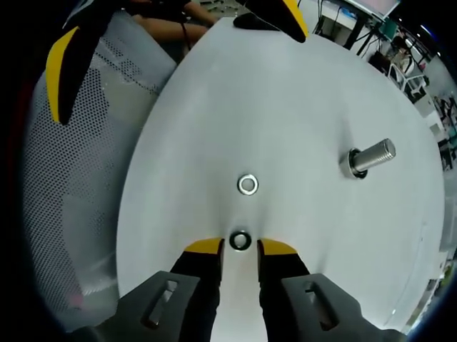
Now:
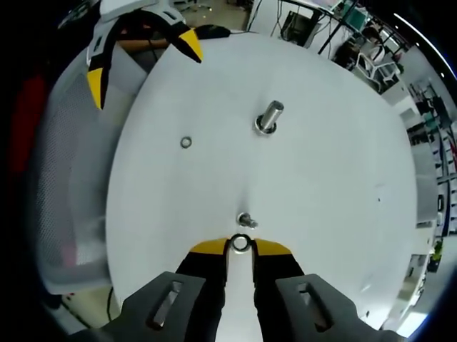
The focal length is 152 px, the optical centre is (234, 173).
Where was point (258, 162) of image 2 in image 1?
[344, 219]
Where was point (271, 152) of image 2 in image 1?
[357, 204]
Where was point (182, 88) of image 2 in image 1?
[234, 88]
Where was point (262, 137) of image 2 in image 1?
[350, 179]
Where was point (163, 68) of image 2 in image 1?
[200, 57]
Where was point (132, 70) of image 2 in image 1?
[154, 56]
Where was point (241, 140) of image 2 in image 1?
[328, 187]
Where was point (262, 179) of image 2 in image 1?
[344, 242]
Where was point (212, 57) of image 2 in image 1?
[269, 51]
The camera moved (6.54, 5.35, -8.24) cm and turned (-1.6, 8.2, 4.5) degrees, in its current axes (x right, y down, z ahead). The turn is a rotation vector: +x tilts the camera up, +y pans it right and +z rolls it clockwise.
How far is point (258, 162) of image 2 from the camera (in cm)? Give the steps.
Same point in image 1: (344, 219)
Lens distortion: too large to triangulate
Depth ~ 22.4 cm
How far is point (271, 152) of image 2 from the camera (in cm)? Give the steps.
Same point in image 1: (357, 204)
Lens distortion: too large to triangulate
Depth ~ 23.0 cm
